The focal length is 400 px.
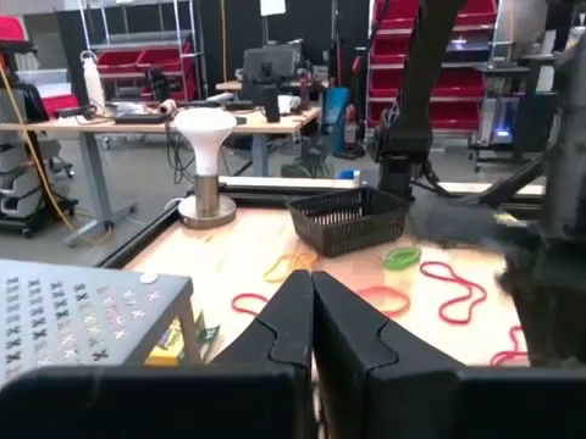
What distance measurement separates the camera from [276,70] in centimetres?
248.4

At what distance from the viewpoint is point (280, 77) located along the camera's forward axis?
2411 mm

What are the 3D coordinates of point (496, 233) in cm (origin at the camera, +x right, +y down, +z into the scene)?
(9.9, 0.7, 19.7)

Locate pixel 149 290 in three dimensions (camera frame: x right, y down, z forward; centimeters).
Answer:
(-8.2, 4.1, 22.2)

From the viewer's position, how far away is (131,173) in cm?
360.1

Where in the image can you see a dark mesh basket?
[349, 220]

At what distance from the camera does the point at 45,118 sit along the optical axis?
7.257 ft

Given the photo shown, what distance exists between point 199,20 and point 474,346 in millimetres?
4345

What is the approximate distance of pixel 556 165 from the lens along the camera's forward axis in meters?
0.199

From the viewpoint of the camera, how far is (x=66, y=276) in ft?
0.781

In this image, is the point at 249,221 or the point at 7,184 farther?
the point at 7,184

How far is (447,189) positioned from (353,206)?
0.202m

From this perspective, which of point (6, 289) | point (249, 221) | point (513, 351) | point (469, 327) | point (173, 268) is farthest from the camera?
point (249, 221)

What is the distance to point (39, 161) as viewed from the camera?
2.445 meters

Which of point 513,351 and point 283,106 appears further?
point 283,106

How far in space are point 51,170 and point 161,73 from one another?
1.159m

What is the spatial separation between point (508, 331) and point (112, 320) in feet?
1.190

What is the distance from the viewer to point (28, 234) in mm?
2599
